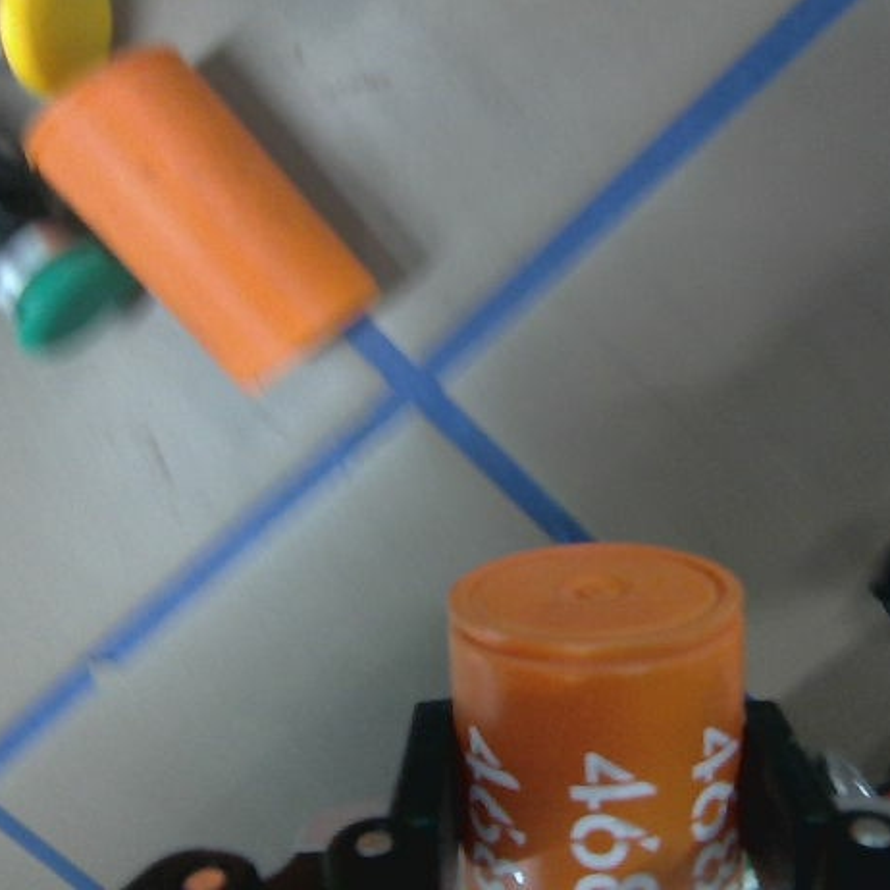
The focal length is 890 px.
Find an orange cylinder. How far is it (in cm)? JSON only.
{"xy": [598, 654], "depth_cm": 12.4}
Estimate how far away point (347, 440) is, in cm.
27.2
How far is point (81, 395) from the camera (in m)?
0.274
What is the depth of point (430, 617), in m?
0.290
